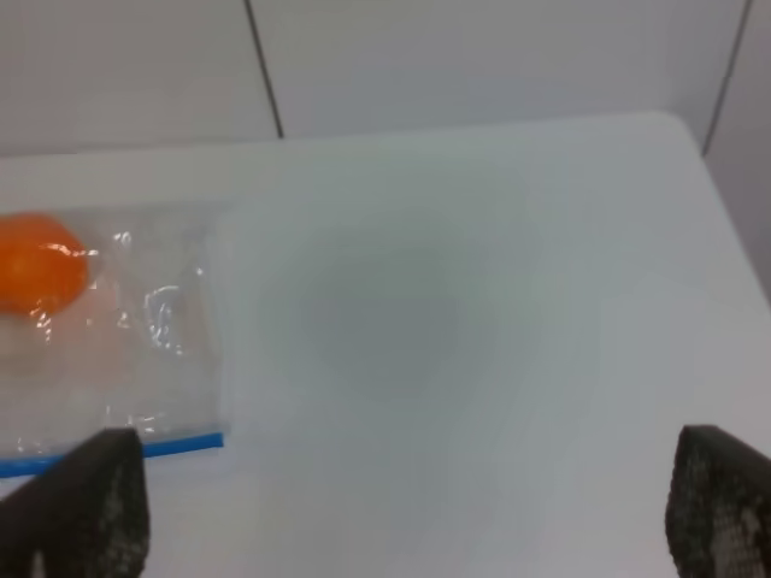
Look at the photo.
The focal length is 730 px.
The sideways correction needed to align the end effector with the blue zipper strip is 225 millimetres to the left.
Depth-wise, along the approach, the blue zipper strip lies in front of the fingers by 297 millimetres.
